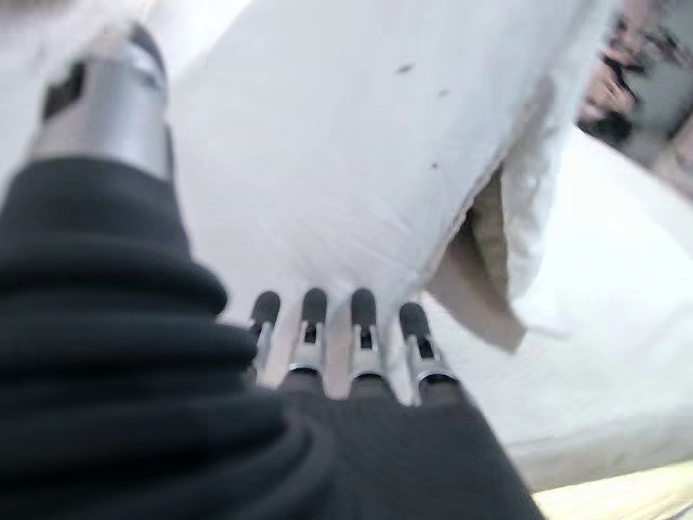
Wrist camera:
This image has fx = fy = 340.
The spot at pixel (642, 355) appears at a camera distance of 18.0 inches.
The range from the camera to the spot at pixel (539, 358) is 16.6 inches.
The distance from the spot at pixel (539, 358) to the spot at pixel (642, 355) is 6.2 inches.
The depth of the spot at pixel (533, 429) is 15.2 inches.
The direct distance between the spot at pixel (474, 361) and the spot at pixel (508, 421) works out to 2.6 inches.
